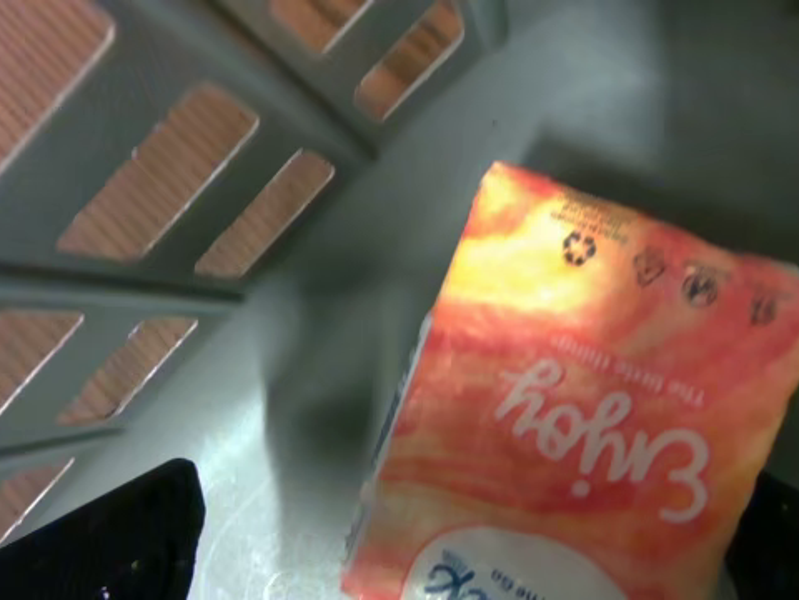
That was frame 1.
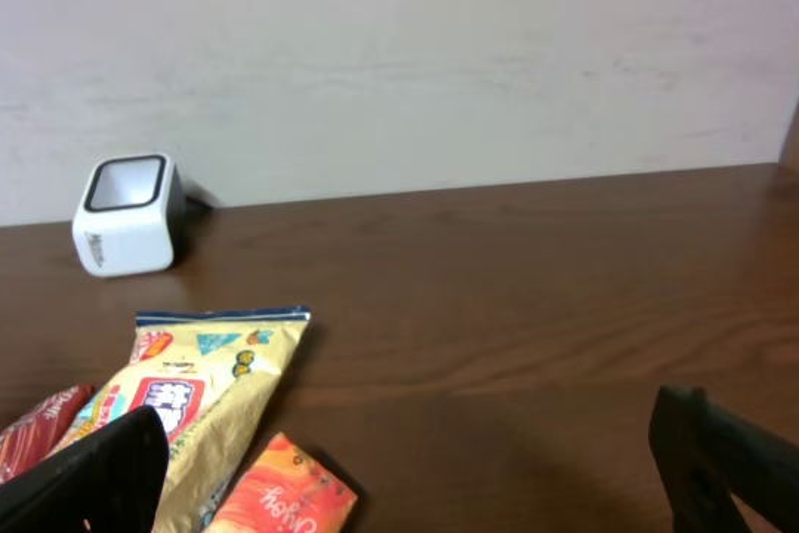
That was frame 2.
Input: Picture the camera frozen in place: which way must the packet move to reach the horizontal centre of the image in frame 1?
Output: left
